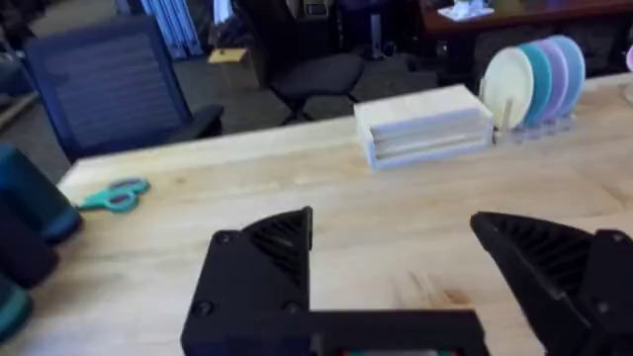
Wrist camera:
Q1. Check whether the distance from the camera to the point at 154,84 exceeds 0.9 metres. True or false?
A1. True.

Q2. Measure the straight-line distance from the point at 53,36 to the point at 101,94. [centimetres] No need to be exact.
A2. 20 centimetres.

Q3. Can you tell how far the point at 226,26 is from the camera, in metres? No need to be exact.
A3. 2.24 metres.

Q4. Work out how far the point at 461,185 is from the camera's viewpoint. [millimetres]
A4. 487 millimetres.

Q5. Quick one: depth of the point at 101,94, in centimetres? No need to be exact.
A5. 111 centimetres.

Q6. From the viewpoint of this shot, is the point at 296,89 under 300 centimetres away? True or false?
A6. True.

